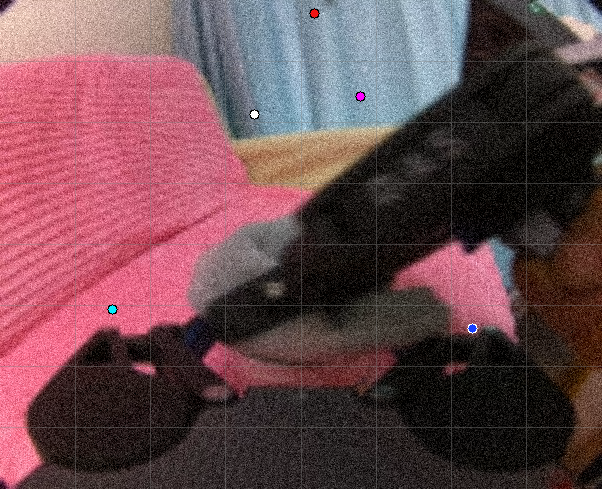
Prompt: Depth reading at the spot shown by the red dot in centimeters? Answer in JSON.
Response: {"estimate_cm": 65.3}

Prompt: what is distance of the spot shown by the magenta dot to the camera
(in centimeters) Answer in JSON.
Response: {"estimate_cm": 72.8}

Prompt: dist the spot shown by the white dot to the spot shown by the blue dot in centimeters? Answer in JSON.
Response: {"estimate_cm": 85.4}

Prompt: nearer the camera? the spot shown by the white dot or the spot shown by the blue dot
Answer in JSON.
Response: {"estimate": "spot shown by the blue dot"}

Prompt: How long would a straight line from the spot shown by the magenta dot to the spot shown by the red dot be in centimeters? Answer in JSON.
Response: {"estimate_cm": 32.7}

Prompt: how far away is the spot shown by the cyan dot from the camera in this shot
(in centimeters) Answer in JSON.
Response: {"estimate_cm": 32.3}

